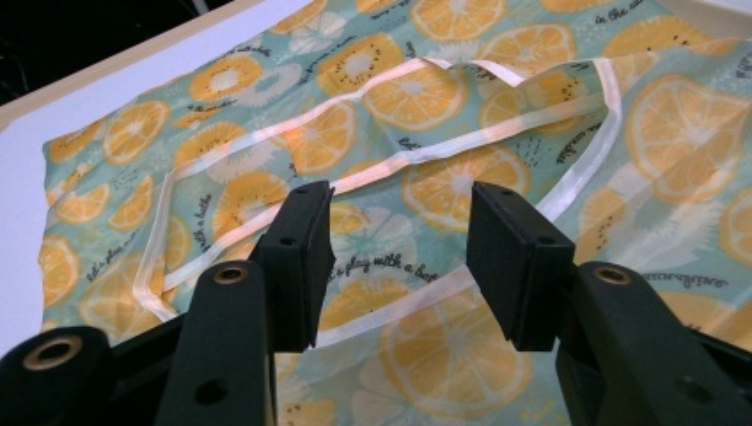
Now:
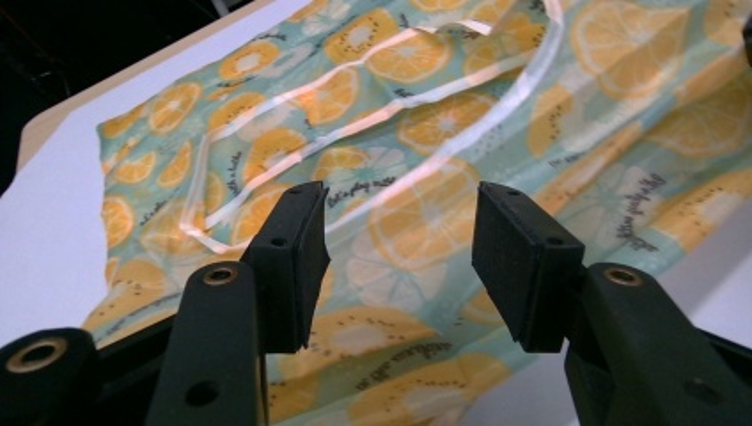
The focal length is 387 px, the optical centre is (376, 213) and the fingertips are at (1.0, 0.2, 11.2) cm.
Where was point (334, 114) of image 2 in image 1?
[325, 161]
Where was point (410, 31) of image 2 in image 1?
[417, 61]
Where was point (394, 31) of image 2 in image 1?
[399, 60]
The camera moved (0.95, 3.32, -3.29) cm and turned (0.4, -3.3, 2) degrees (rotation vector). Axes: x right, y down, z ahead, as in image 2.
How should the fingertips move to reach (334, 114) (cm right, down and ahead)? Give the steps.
Match in image 1: (325, 161)
Lens distortion: small
Without the rotation = (325, 161) rotated by (-0.4, 3.3, -2) degrees = (346, 165)
Shift in y = 165 - 114 = 51 px
Pixels from centre = 165 - 213 = -48 px
Depth = (focal length * move down - pixels from centre * move ahead) / shift = (387 * 3.32 - (-48) * (-3.29)) / 51 = (1284.84 - 157.92) / 51 = 1126.92 / 51 = 22.1 cm
Right of the camera = (x - centre x) * depth / focal length = (334 - 376) * 22.1 / 387 = -2.4 cm
Down from the camera = (y - centre y) * depth / focal length = (114 - 213) * 22.1 / 387 = -5.7 cm
From the fingertips = (right, down, depth) - fingertips = (-2.4, -5.7, 22.1) - (1.0, 0.2, 11.2) = (-3.4, -5.9, 10.9) cm
Is that point where the fingertips would close? no
